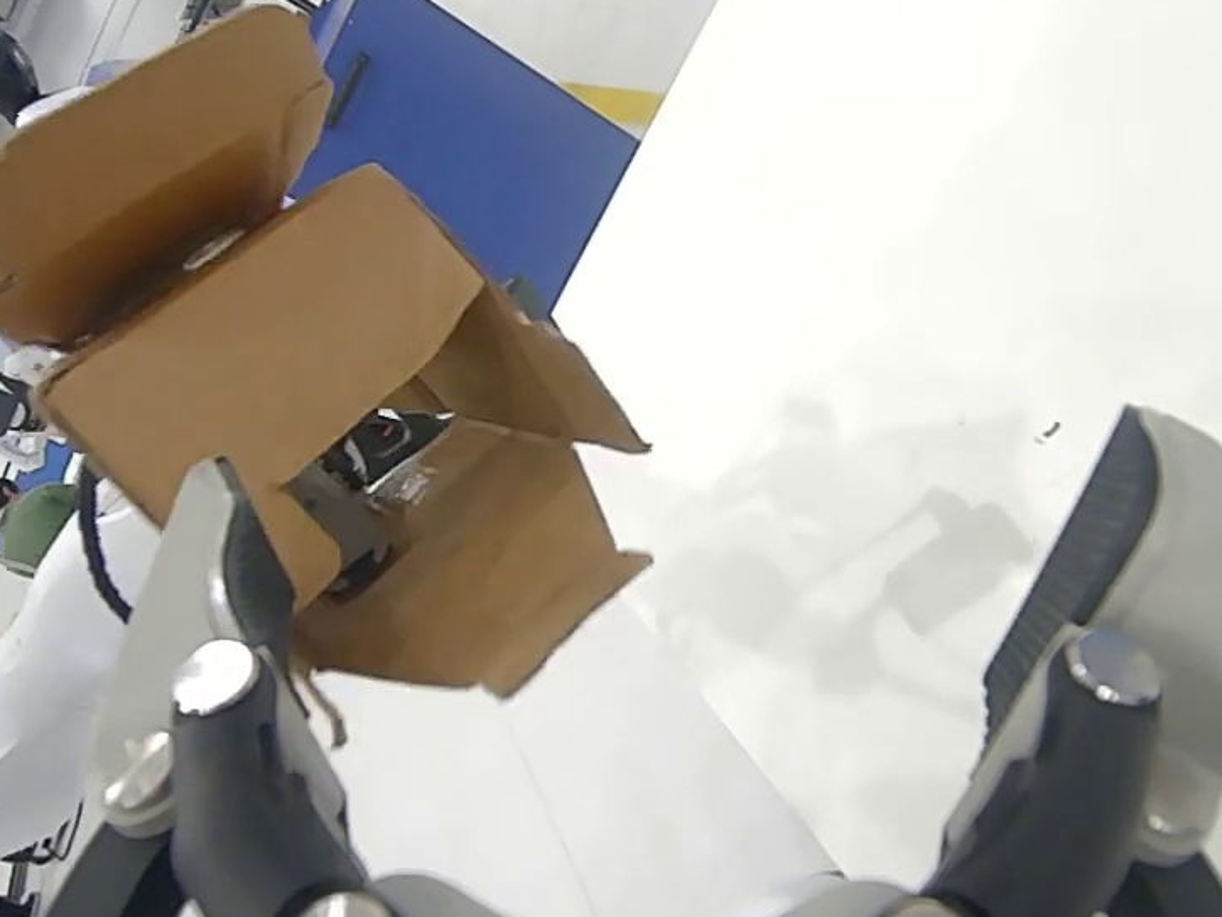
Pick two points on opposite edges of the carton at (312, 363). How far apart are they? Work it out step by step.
Actual size ≈ 8.5 cm
Opposite edges: (142, 507), (456, 243)
Apparent size = √((456 - 142)² + (507 - 243)²) = 410 px
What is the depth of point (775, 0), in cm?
64.7
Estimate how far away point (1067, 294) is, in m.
0.369
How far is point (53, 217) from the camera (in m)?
0.137
